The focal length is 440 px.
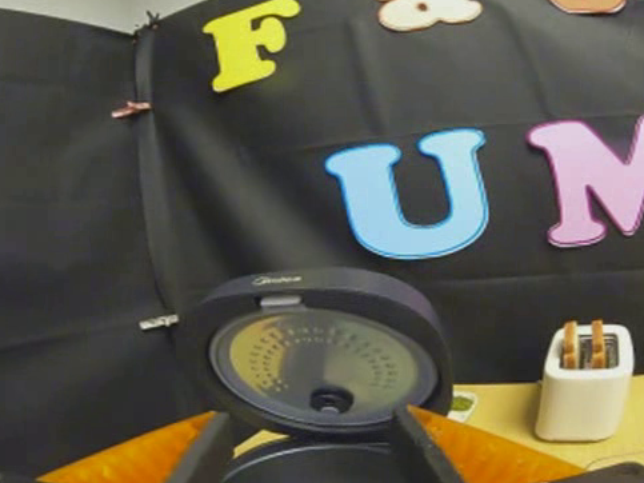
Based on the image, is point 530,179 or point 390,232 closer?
point 530,179

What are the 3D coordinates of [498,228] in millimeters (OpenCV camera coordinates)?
(353, -29, 802)

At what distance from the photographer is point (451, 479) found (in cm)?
9.3

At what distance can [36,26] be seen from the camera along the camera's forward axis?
0.84 m

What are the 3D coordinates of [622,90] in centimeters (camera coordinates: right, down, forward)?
(60.1, -34.2, 64.3)

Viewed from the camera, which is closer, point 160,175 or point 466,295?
point 466,295

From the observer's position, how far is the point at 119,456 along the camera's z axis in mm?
101

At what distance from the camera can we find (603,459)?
1.415ft

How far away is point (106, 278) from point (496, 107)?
1.01 m

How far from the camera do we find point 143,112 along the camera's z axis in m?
1.10

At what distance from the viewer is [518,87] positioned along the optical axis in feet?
2.42

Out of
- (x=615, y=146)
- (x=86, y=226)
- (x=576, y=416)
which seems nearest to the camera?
(x=576, y=416)

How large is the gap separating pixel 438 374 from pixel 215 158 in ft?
2.82

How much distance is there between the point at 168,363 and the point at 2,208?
651 mm

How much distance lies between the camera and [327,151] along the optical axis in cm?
91.7

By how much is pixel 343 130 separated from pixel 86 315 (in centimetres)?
79.1

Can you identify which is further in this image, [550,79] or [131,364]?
[131,364]

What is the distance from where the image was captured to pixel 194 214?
108.0cm

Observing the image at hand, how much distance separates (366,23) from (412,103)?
246 millimetres

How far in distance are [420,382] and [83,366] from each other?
0.89 m

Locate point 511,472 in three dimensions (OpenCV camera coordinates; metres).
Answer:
(0.052, 0.071, 0.092)

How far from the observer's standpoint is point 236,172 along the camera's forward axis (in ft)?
3.31

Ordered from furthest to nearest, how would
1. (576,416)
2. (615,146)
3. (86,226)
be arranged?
(86,226) > (615,146) > (576,416)
